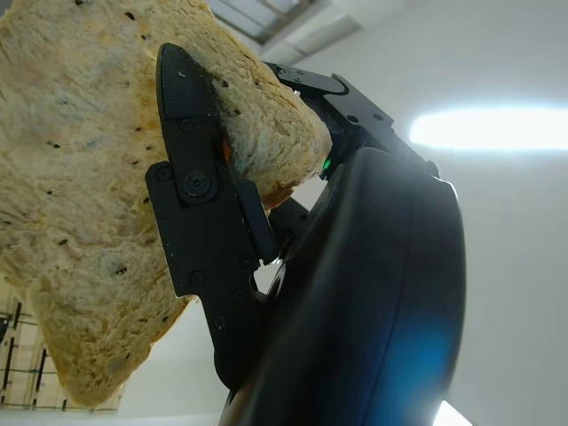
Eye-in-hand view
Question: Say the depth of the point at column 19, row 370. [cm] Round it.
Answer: 253

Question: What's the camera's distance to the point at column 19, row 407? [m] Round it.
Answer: 2.57

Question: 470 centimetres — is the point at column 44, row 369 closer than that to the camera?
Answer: yes

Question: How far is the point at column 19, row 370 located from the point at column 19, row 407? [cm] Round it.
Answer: 45

